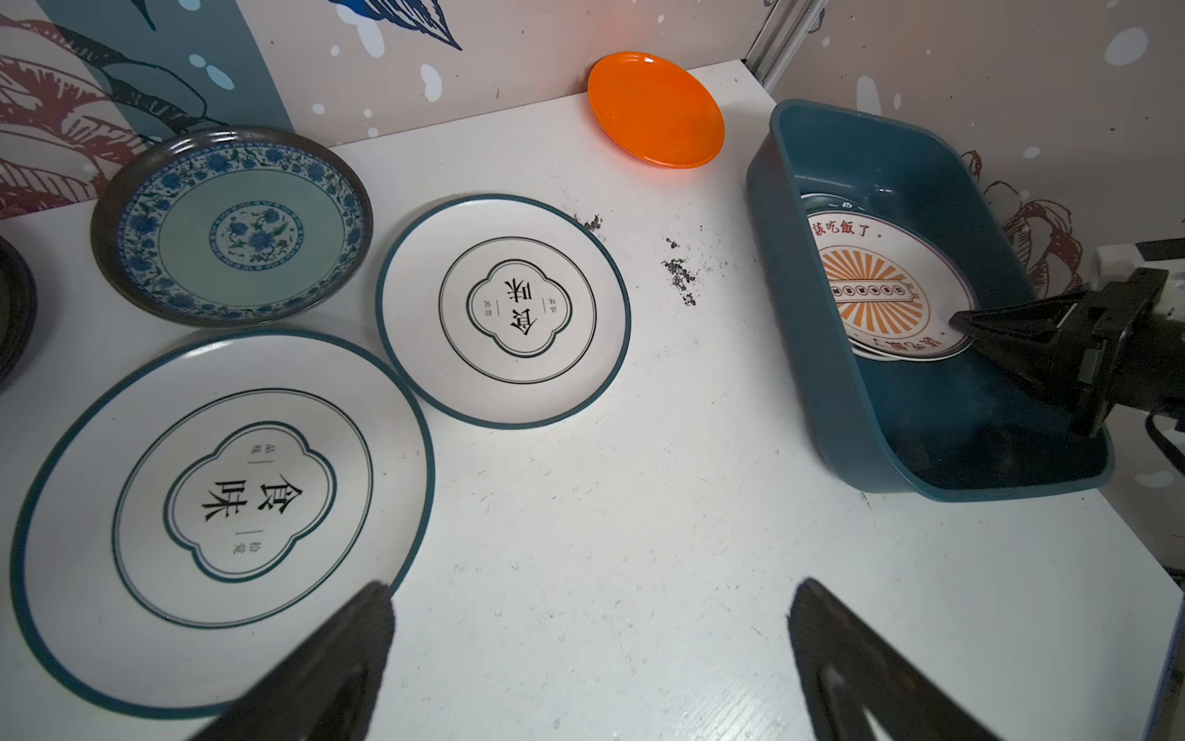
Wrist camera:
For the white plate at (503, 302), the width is 18 centimeters.
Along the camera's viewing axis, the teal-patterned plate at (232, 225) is 28 centimeters out.
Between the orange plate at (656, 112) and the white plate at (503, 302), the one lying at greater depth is the orange plate.
